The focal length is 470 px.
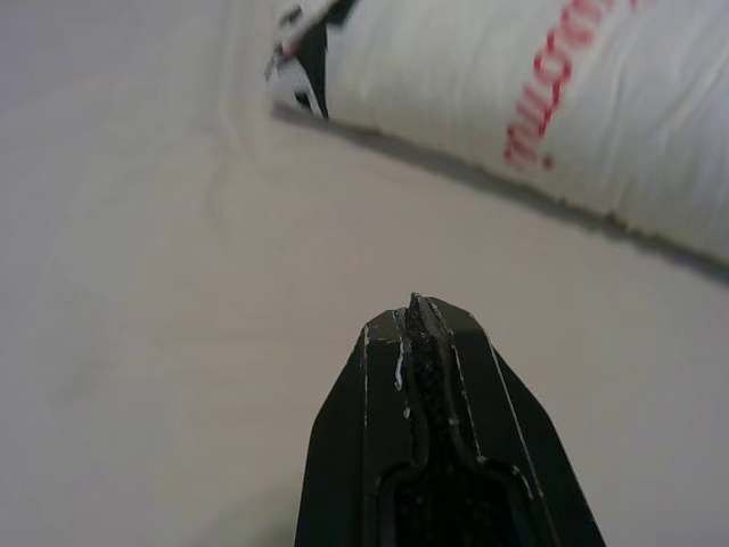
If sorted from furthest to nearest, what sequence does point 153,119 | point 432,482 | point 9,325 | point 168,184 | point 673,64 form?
point 153,119 > point 168,184 > point 9,325 > point 673,64 > point 432,482

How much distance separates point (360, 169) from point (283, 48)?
133 millimetres

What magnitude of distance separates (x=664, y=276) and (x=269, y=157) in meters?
0.29

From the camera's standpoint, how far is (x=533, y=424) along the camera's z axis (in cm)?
6.5

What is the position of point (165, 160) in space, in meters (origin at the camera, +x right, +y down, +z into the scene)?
(-0.171, -0.098, 0.383)

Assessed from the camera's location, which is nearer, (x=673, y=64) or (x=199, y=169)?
(x=673, y=64)

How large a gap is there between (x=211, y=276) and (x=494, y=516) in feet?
0.92

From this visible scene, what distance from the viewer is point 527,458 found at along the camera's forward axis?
6.1 cm

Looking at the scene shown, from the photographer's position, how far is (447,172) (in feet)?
1.08

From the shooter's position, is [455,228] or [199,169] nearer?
[455,228]

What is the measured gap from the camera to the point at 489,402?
67 mm

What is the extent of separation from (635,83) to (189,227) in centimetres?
29.5

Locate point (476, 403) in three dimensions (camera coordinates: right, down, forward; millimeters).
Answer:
(16, 18, 66)

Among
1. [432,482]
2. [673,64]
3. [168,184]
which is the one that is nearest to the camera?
[432,482]

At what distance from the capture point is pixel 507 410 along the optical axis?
66 mm

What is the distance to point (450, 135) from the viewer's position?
29.8 cm

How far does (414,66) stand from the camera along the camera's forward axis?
0.28 m

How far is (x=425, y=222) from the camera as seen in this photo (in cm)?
30.9

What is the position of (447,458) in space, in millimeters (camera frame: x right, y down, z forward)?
(11, 25, 63)

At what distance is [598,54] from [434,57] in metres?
0.09

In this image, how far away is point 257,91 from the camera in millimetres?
418

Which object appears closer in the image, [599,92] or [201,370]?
[599,92]

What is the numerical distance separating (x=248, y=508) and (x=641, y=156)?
10.76 inches
